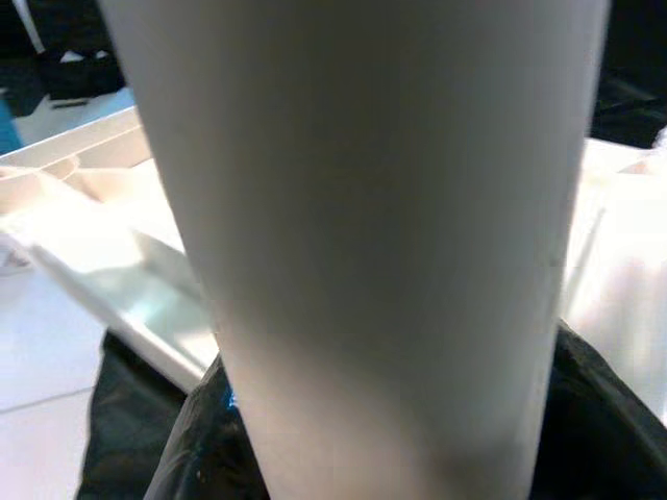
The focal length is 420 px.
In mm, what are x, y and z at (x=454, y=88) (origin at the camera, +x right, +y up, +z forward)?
(12, 15, 40)

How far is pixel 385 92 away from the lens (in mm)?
39

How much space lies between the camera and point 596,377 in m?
0.062

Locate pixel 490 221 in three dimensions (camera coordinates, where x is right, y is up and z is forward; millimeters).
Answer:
(18, 3, 48)

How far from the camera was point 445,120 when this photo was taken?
0.135 ft

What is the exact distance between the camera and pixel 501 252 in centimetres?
5.0

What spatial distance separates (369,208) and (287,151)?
0.010 metres

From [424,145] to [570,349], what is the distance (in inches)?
1.78

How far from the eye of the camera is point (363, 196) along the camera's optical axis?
0.043 meters

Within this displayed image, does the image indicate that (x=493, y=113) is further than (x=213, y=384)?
No

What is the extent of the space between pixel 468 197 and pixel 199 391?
0.051 m

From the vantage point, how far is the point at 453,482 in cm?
5.6

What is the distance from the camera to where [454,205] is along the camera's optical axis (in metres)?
0.045

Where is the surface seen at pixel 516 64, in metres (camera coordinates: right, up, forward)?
(0.018, 0.018, 0.041)

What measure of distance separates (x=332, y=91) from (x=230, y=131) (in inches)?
0.46

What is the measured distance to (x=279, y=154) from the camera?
42 millimetres

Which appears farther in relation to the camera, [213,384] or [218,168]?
[213,384]

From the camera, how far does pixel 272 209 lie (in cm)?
4.5
